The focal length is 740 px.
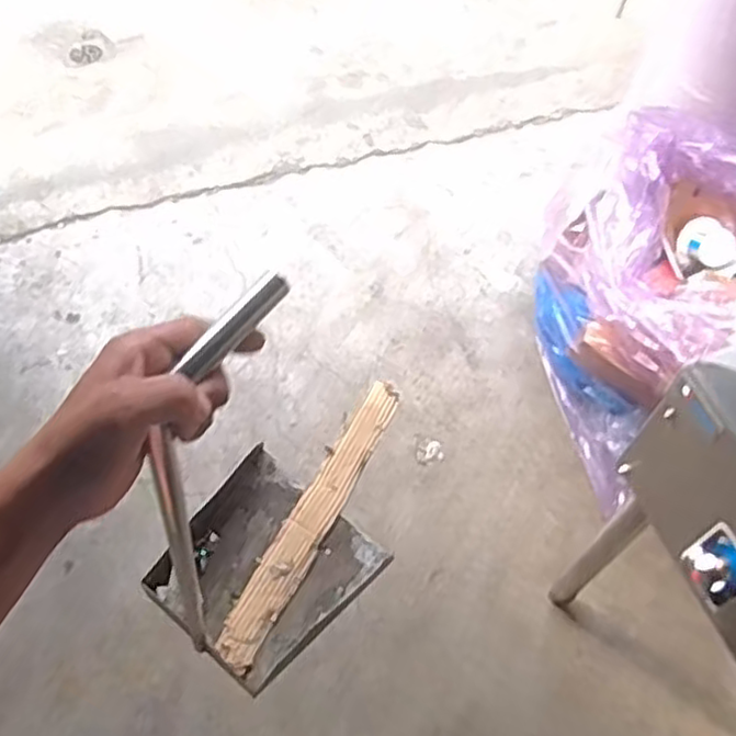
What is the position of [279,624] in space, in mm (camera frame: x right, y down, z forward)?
(-125, 355, 1030)

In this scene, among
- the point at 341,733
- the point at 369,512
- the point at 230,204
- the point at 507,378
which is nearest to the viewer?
the point at 341,733

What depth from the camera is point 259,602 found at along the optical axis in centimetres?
102.9

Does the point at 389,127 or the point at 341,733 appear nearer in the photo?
the point at 341,733

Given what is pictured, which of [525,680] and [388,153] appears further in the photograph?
[388,153]

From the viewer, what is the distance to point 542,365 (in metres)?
1.916

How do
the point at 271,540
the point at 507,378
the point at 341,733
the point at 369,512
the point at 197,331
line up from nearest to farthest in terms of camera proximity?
the point at 197,331, the point at 271,540, the point at 341,733, the point at 369,512, the point at 507,378

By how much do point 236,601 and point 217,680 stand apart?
1.779 ft

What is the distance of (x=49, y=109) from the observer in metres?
2.358

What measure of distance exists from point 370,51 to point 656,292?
161.8 cm

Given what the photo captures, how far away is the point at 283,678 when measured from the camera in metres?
1.471

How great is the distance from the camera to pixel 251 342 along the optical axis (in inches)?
17.05

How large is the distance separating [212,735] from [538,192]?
65.40 inches

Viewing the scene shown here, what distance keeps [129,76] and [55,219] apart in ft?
2.324

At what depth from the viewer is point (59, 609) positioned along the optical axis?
4.848ft

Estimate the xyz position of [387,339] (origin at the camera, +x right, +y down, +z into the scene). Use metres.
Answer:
(0.046, -0.075, 1.919)

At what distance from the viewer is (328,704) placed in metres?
1.448

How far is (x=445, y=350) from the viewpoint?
1.918m

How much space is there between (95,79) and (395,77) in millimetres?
1030

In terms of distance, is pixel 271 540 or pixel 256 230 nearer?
pixel 271 540

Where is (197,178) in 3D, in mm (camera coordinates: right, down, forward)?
(-512, -571, 2174)

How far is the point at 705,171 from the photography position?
1740mm

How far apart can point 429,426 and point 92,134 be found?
1424 mm
